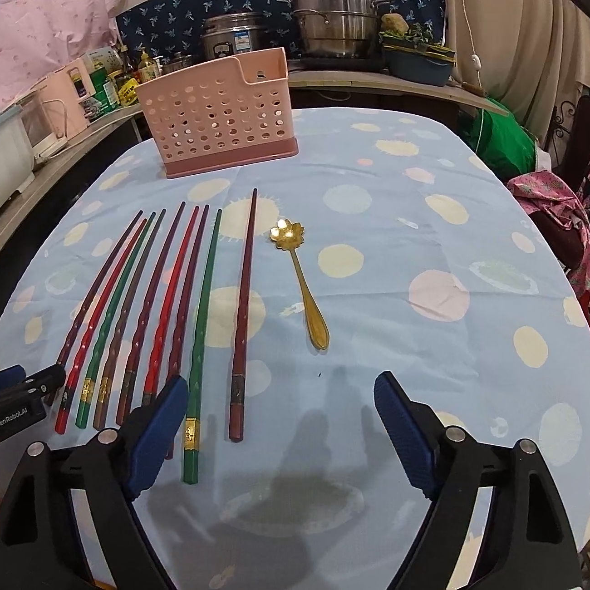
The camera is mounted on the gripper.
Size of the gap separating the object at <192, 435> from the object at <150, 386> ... 0.023 m
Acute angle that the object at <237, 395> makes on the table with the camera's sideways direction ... 89 deg
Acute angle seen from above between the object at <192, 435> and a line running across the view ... 89 deg
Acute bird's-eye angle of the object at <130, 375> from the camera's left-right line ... 76 deg
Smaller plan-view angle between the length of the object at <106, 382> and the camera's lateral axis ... 74 deg
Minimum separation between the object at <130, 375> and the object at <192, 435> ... 0.024 m
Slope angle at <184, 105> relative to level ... 89 deg
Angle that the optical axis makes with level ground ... 53 deg
